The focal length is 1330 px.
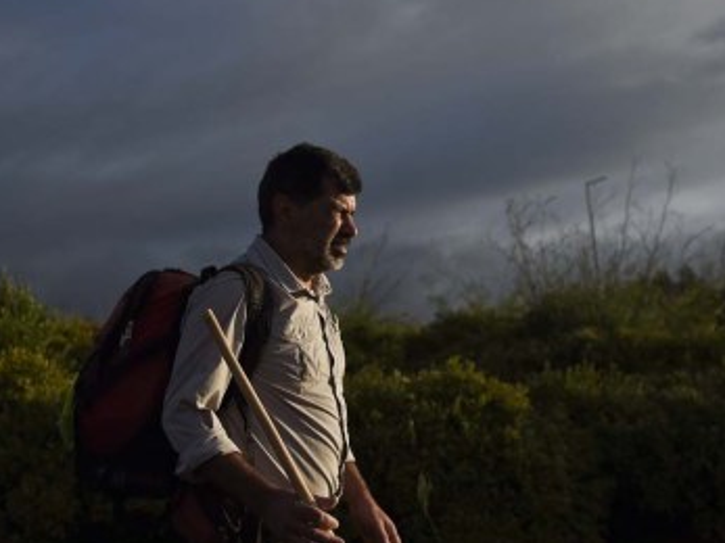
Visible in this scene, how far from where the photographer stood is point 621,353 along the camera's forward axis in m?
11.5

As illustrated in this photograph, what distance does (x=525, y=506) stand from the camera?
8.31m

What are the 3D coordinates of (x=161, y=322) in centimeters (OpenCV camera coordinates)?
(-50, 13, 328)

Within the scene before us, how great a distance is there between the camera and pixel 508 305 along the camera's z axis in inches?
541

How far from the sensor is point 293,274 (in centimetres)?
345

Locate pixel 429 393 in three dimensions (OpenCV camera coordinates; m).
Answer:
(0.44, 0.81, 8.88)

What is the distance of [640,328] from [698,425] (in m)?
3.39

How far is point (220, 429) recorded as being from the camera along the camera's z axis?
3147 millimetres

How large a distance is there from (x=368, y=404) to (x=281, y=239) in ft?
17.7

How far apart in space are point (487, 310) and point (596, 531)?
513 centimetres

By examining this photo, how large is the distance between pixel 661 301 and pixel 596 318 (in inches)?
46.7

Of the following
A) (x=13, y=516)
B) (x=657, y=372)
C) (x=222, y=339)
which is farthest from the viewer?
(x=657, y=372)

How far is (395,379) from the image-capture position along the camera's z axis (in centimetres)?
912

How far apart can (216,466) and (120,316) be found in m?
0.50

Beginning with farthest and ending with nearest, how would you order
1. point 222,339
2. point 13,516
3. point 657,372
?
1. point 657,372
2. point 13,516
3. point 222,339

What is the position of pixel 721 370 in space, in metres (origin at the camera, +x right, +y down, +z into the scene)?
(2.75, 0.76, 10.34)

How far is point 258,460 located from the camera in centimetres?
331

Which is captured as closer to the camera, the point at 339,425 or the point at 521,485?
the point at 339,425

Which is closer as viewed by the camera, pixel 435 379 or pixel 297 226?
pixel 297 226

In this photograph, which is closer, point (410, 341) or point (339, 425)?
point (339, 425)

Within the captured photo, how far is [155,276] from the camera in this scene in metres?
3.38

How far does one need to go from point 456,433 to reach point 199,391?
5476 mm

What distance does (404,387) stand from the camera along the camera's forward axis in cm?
892
